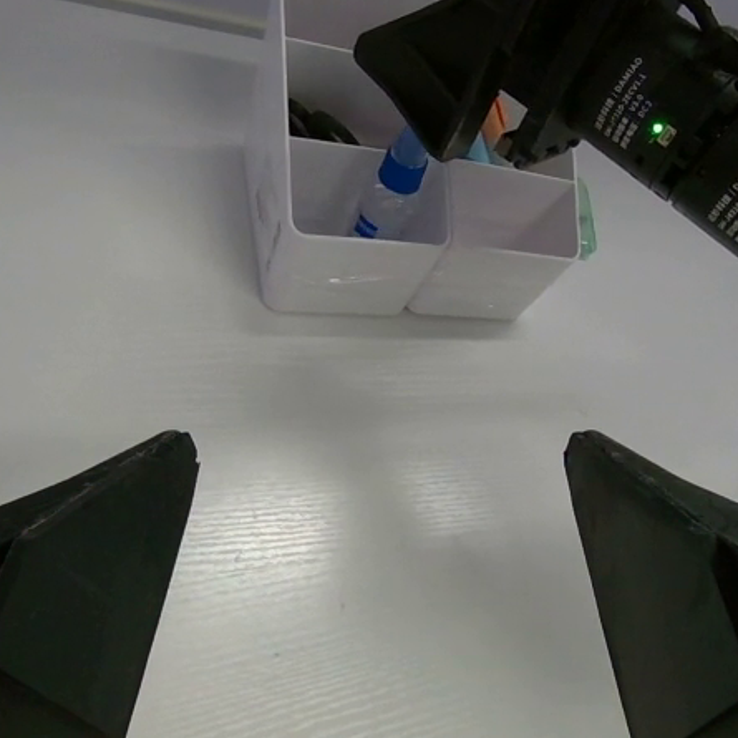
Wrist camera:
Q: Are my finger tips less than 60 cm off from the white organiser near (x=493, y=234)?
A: yes
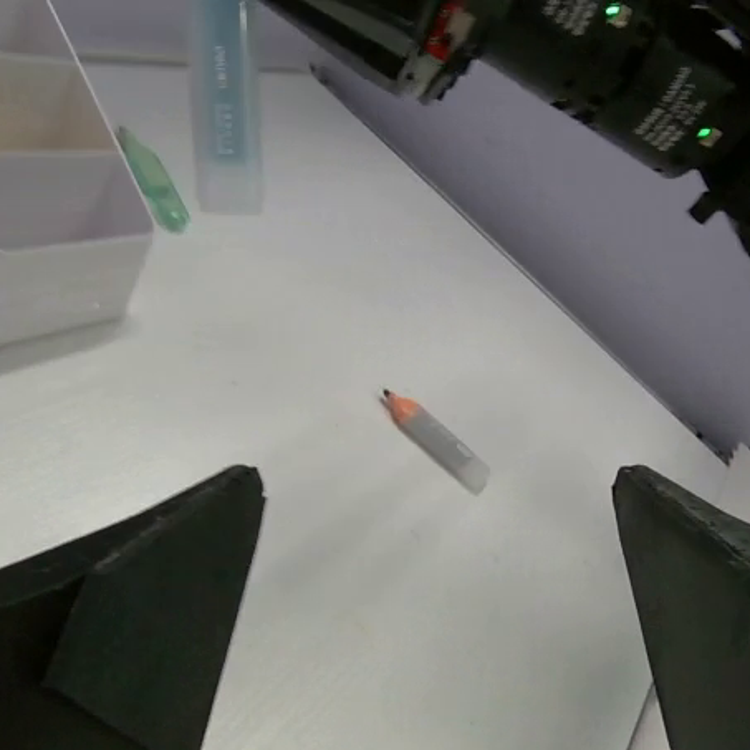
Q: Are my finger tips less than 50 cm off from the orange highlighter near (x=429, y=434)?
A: yes
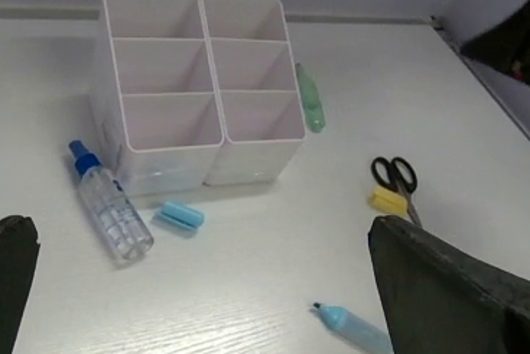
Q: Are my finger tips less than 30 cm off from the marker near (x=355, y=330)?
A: no
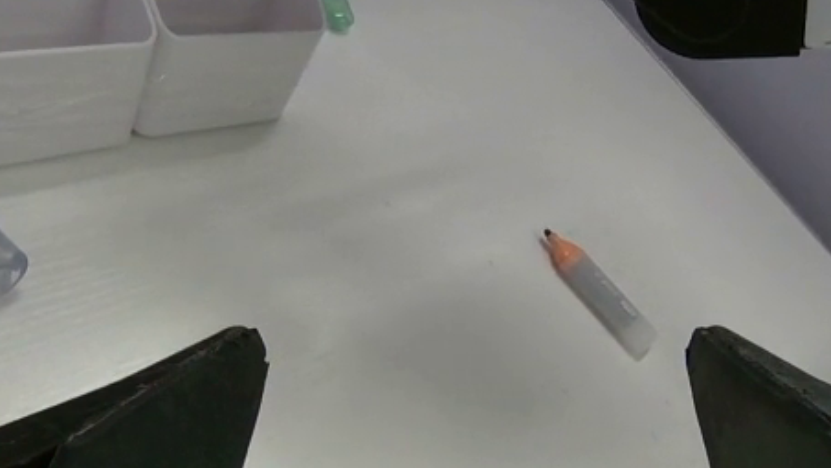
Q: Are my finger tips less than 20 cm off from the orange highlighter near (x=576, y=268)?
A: no
